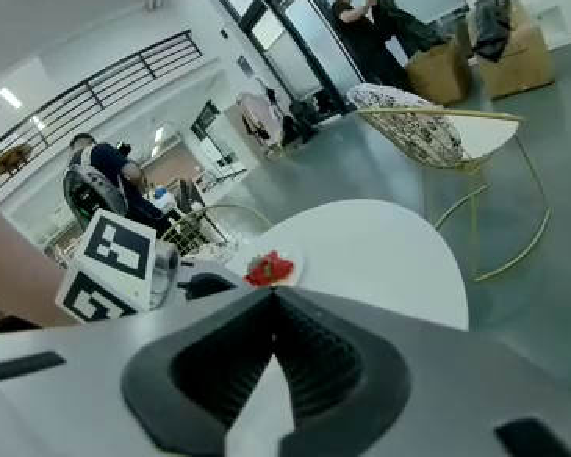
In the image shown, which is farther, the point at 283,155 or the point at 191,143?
the point at 191,143

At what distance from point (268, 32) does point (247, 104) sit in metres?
1.428

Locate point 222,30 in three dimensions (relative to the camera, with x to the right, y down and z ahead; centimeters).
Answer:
(-120.0, -368.3, 340.5)

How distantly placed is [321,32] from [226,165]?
3.492m

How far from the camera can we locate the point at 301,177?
291.1 centimetres

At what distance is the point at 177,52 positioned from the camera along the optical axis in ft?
12.311

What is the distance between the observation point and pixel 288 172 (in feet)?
10.739

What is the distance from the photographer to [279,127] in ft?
12.952

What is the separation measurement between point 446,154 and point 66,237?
518.6cm

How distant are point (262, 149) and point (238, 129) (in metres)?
0.628

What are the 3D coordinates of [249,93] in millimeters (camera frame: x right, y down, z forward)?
(-668, -2469, 3857)

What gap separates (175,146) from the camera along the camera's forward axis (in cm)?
495.7

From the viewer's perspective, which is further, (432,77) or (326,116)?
(326,116)

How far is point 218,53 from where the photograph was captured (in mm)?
3914

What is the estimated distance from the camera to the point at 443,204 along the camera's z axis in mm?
1190

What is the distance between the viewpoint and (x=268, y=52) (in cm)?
371.5

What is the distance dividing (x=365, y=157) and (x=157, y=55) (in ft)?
14.818

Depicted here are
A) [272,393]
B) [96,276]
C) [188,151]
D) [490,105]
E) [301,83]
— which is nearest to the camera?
[96,276]

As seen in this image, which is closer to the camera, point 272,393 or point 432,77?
point 272,393

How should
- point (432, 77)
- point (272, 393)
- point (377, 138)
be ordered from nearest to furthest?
1. point (272, 393)
2. point (432, 77)
3. point (377, 138)

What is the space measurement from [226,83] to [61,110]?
10.902 ft

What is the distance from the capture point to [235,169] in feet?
17.129

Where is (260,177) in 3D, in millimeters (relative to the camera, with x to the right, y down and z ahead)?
(-426, -853, 3931)
